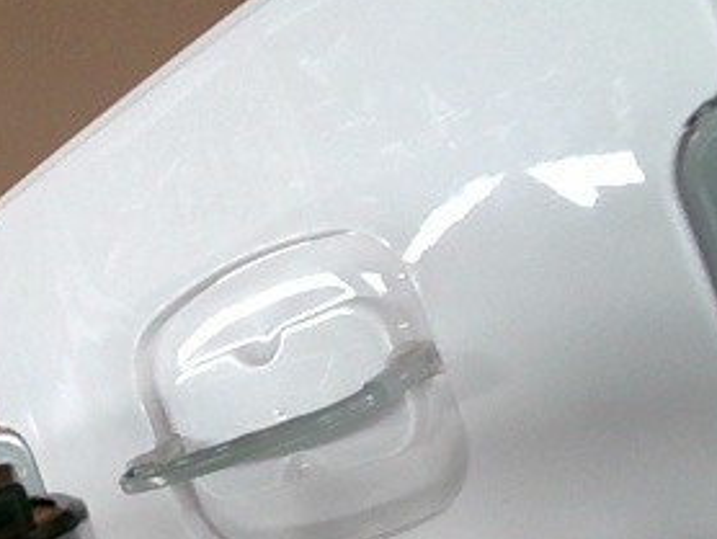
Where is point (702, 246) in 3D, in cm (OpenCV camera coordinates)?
(7.7, -0.4, 24.3)

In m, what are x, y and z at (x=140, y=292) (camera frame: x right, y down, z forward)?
(-0.078, 0.008, 0.351)

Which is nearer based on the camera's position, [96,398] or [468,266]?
[468,266]

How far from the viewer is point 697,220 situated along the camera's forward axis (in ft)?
0.794

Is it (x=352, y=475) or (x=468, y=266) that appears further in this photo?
(x=352, y=475)

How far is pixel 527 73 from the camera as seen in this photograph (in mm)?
261

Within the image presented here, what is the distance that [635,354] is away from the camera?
254mm

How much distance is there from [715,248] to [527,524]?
0.290ft

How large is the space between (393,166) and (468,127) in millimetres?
25

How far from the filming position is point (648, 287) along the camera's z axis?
25.0cm

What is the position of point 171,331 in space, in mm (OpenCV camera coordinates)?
(-66, 22, 346)

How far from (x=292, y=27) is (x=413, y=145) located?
0.171 feet

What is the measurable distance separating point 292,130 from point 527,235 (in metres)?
0.080

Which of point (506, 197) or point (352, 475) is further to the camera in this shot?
point (352, 475)

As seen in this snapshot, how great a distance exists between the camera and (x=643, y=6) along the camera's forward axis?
9.61 inches

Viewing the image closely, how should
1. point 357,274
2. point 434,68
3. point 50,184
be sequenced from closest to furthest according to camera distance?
point 434,68 → point 357,274 → point 50,184

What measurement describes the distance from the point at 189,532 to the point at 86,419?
63 millimetres

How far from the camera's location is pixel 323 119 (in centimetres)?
29.7

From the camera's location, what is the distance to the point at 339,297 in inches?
11.95

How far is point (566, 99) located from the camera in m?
0.257

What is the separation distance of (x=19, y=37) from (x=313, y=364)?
0.381m

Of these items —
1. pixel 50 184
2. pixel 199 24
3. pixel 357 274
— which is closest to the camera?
pixel 357 274

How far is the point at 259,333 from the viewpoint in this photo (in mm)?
324
